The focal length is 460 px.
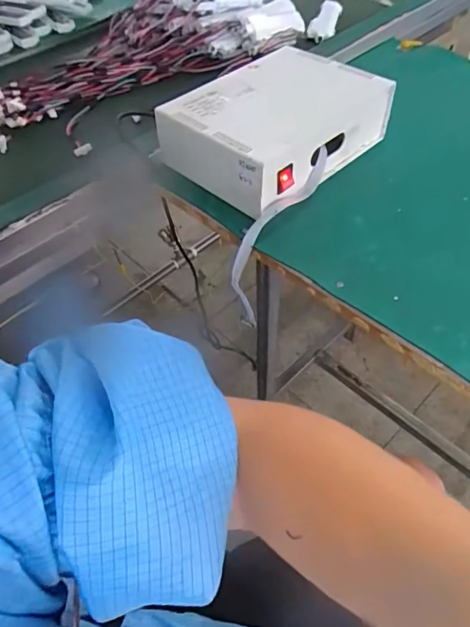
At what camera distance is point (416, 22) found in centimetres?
90.5

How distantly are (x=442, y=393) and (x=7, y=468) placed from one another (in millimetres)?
1160

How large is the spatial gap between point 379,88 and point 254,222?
24.0cm

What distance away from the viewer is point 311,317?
1339 mm

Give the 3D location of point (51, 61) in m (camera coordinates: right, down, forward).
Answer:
(-0.290, -0.398, 0.704)

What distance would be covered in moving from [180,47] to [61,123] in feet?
0.72

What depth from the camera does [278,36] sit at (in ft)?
2.46

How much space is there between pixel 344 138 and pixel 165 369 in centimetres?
45.4

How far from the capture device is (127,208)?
3.356 ft

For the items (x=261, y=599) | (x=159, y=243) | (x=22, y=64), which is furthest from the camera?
(x=159, y=243)

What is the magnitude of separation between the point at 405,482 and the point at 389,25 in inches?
34.92

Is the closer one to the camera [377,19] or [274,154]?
[274,154]

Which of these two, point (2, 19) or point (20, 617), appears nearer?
point (20, 617)

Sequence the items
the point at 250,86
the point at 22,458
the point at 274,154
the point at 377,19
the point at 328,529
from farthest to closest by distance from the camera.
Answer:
the point at 377,19
the point at 250,86
the point at 274,154
the point at 328,529
the point at 22,458

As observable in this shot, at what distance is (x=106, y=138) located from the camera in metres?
0.60

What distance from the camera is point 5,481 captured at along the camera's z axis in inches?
7.45

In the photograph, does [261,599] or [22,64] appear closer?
[261,599]

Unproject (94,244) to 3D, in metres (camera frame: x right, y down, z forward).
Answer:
(-0.263, -0.129, 0.848)

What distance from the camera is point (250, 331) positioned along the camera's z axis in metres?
1.39

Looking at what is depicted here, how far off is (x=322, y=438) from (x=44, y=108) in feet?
2.02

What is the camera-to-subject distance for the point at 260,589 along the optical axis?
43.1 cm

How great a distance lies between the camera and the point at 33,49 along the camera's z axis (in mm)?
740

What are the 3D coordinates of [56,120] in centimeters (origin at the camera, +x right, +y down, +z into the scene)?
(-25.6, -27.7, 64.3)
